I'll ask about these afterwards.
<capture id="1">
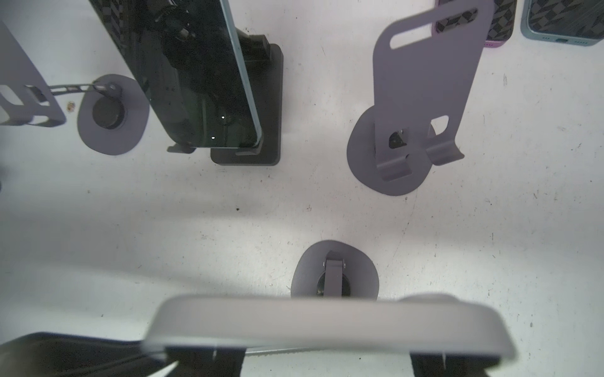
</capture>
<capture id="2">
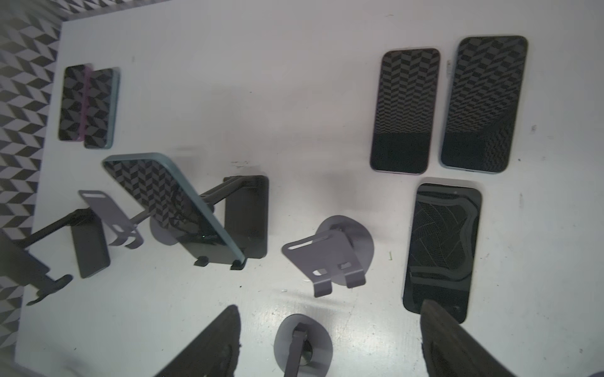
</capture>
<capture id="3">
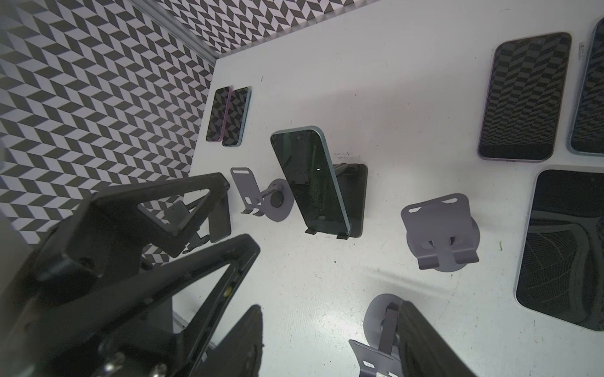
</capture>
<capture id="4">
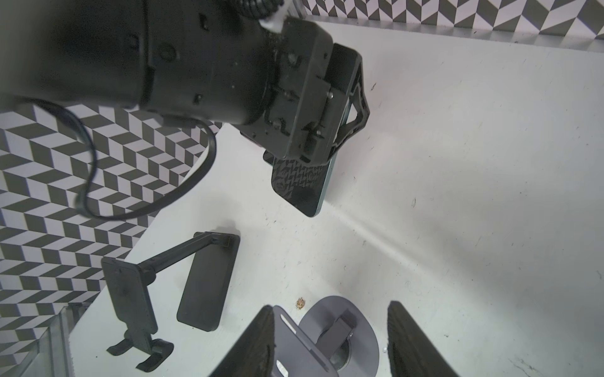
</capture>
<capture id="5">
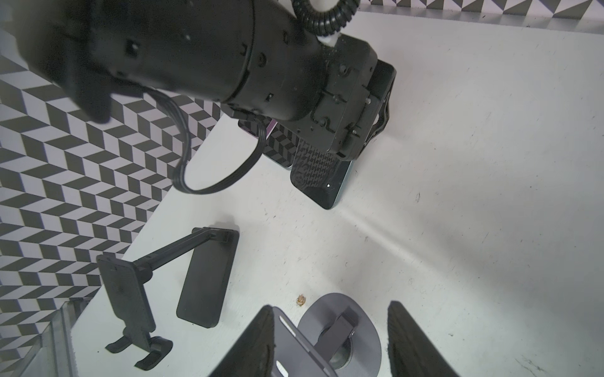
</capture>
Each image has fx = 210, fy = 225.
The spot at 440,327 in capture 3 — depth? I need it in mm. Estimated at 269 millimeters.
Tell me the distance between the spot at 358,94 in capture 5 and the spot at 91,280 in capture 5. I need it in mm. Roughly 597 millimeters.
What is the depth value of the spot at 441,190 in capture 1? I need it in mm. 202 millimeters.
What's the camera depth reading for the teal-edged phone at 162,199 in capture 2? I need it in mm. Estimated at 191 millimeters.
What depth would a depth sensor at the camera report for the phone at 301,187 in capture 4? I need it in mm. About 218 millimeters from the camera.
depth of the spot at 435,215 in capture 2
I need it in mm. About 252 millimeters from the camera.
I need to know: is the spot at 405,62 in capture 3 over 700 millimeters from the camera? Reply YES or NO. NO
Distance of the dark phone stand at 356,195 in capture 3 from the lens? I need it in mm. That's 346 millimeters.
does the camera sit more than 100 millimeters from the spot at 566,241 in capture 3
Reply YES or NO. YES
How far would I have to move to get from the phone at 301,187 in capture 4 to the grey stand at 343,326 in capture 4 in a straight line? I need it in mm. About 131 millimeters.
